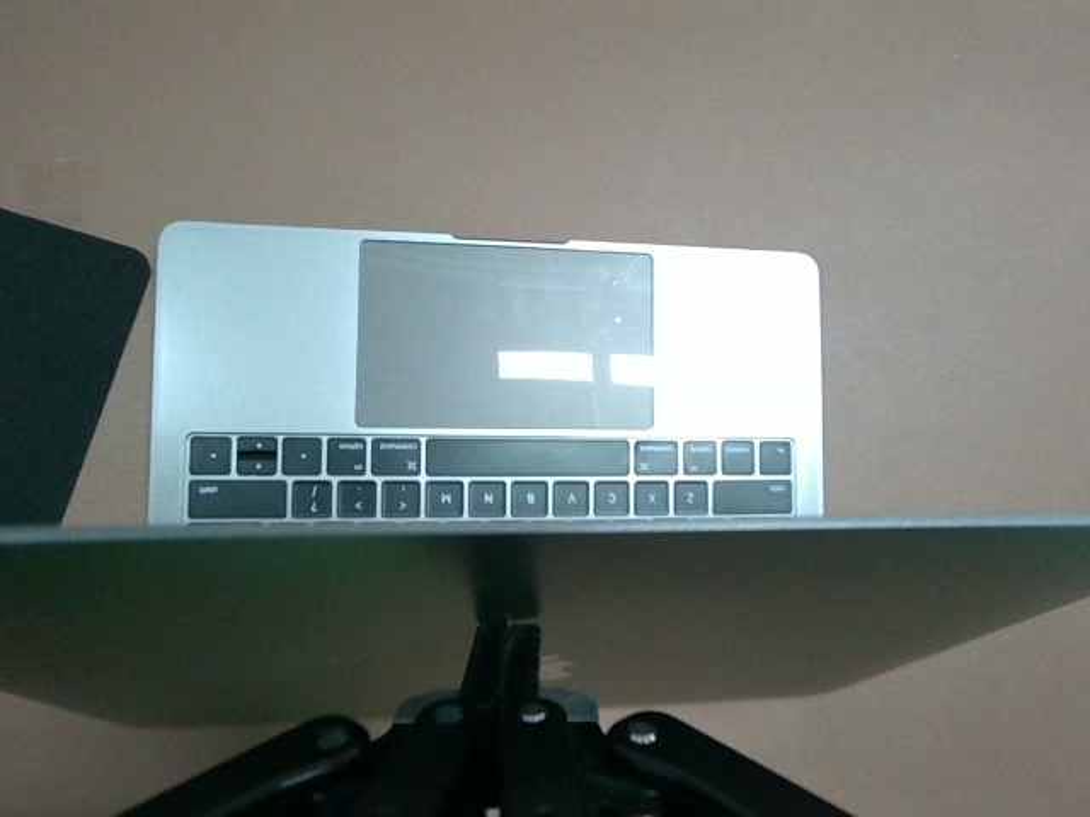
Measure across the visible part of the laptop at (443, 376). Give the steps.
Actual span ≈ 30.2 cm
Opposite edges: (156, 373), (820, 382)
Apparent span = √((820 − 156)² + (382 − 373)²) = 664 px
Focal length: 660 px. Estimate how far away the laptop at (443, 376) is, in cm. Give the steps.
Depth = focal length × actual span ÷ apparent span = 660 × 30.2 ÷ 664 = 30.0 cm
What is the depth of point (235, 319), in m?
0.284
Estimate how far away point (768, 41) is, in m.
0.338
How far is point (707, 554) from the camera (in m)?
0.131
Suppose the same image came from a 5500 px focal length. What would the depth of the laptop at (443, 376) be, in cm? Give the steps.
Depth = focal length × actual span ÷ apparent span = 5500 × 30.2 ÷ 664 = 250.2 cm
